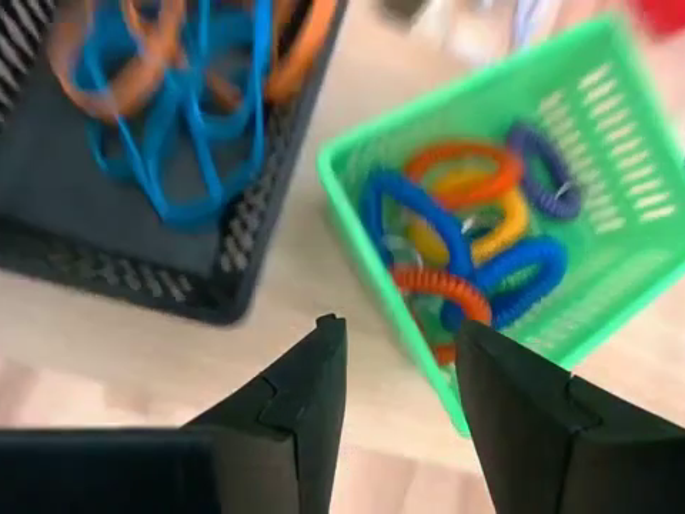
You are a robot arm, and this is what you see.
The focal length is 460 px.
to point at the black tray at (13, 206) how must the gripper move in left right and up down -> 6.0 in to the left, 0.5 in up.
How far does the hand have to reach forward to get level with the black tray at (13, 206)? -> 3.4 in.
